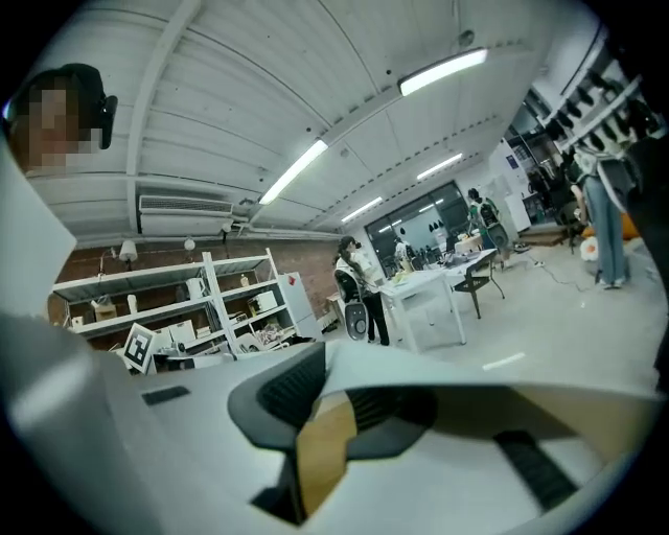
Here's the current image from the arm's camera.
**I want to know how far the surface at (x=462, y=332) is from the camera.**
~1.2 m.

**Measure the surface at (x=459, y=269) to the surface at (x=285, y=277), straight line.**
~2.5 m.

**what is distance of the surface at (x=369, y=179) to the camera**
~3.3 m.

**Figure out whether the surface at (x=285, y=277) or the surface at (x=283, y=265) is nearer the camera.**
The surface at (x=285, y=277).

**Hey, which is nearer the camera, the surface at (x=459, y=269) or the surface at (x=466, y=342)?**
The surface at (x=466, y=342).

**Using depth, how far is the surface at (x=369, y=179) from the surface at (x=466, y=342)?**
~3.5 m.

**How far into the scene is the surface at (x=315, y=219), counting from the camera?**
~4.3 m.

